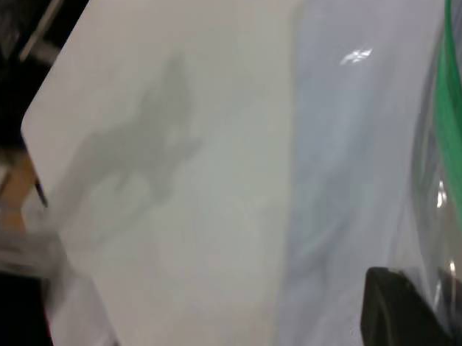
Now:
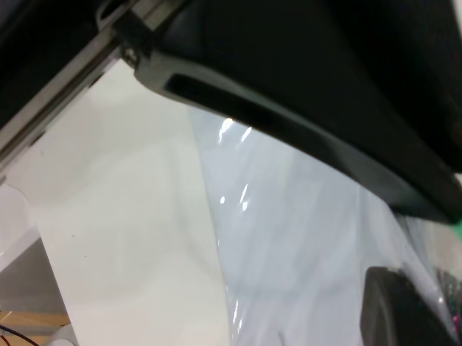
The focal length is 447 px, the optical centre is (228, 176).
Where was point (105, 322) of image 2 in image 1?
out of view
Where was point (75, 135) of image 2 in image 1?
[125, 209]
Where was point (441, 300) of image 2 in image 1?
moved
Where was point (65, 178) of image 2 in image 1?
[121, 251]
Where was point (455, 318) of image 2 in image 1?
on the gripper
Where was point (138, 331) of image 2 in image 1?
out of view
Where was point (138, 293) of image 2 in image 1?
out of view
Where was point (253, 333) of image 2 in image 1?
out of view
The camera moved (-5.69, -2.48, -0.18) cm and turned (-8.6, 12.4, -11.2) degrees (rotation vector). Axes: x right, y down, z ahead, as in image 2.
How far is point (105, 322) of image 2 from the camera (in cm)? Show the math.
Match in image 1: out of view, so can't triangulate
Depth ≈ 36.5 cm
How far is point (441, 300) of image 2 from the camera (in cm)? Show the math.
Match in image 1: it moved, so can't triangulate
Depth ≈ 11.0 cm
